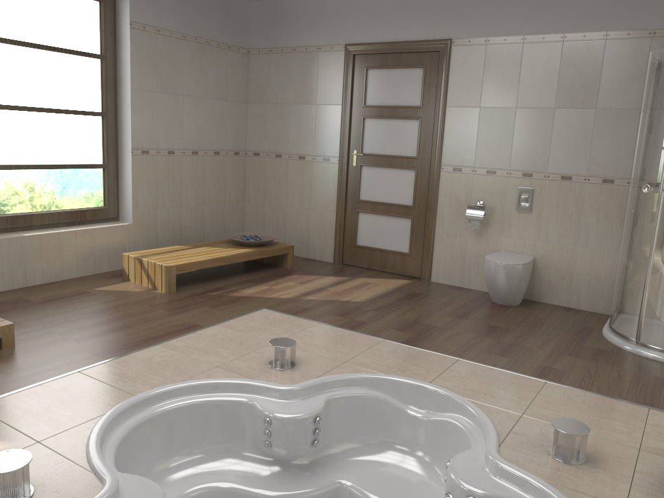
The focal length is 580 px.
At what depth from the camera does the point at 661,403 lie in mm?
2948

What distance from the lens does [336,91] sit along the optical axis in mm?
5594

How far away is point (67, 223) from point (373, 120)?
2.88 metres

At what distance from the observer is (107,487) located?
6.53 feet

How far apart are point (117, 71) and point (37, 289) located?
200cm

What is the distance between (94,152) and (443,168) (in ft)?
9.99

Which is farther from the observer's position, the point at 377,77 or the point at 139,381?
the point at 377,77

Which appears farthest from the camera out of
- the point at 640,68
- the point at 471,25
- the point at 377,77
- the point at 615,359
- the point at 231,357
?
the point at 377,77

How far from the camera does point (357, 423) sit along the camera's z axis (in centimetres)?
303

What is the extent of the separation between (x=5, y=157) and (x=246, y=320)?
7.42 feet

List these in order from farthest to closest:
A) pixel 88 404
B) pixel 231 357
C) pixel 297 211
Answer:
pixel 297 211 > pixel 231 357 > pixel 88 404

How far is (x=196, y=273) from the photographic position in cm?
514

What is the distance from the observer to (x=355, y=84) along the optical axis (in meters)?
5.49

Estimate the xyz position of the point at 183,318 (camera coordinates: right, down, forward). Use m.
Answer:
(-1.01, 0.47, 3.90)

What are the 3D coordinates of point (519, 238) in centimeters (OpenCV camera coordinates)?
(157, -9, 482)

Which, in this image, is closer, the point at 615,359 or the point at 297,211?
the point at 615,359

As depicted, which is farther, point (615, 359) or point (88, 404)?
point (615, 359)

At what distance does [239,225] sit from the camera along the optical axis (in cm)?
640

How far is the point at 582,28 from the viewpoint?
14.3ft

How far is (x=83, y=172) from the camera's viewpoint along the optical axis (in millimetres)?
4913

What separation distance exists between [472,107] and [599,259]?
1.61 m

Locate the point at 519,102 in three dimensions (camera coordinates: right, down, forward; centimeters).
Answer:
(153, -119, 467)

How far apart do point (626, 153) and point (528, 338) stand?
165 cm
